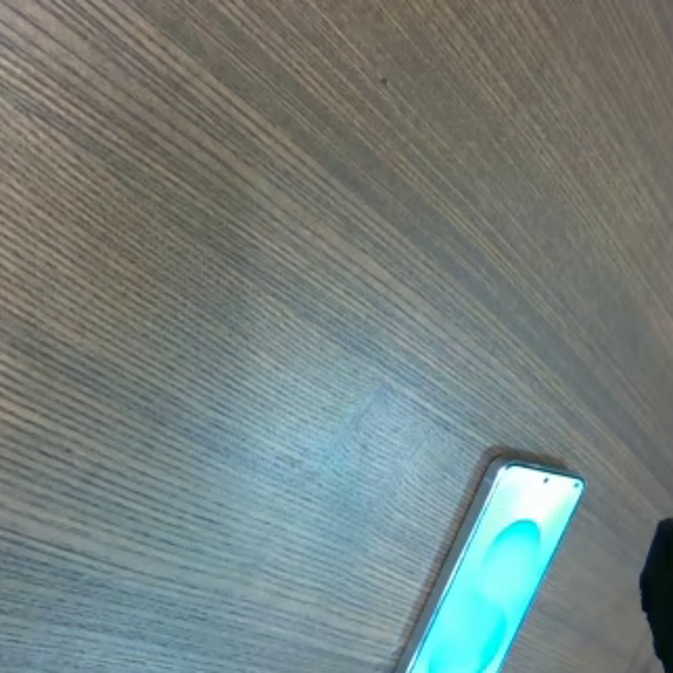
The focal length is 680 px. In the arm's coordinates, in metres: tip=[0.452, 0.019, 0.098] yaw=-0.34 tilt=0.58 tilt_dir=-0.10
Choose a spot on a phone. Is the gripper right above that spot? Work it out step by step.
Phone: pixel (498, 594)
Where the gripper would land: (95, 327)
Gap right in the picture: about 0.171 m
Gap up in the picture: about -0.165 m
Picture right, in the arm's axes = (cos(yaw), sin(yaw)) = (cos(-0.34), sin(-0.34)) = (0.943, -0.333)
Picture up, in the arm's axes = (-sin(yaw), cos(yaw)) = (0.333, 0.943)
Move = gap right * picture right + gap up * picture up = 0.171 * (0.943, -0.333) + (-0.165) * (0.333, 0.943) = (0.106, -0.213) m
New position = tip + move = (0.452, 0.019) + (0.106, -0.213) = (0.558, -0.194) m
Distance to move = sqrt(0.106^2 + (-0.213)^2) = 0.238 m
Lined up (within 0.02 m)? 0.238 >= 0.02, so no
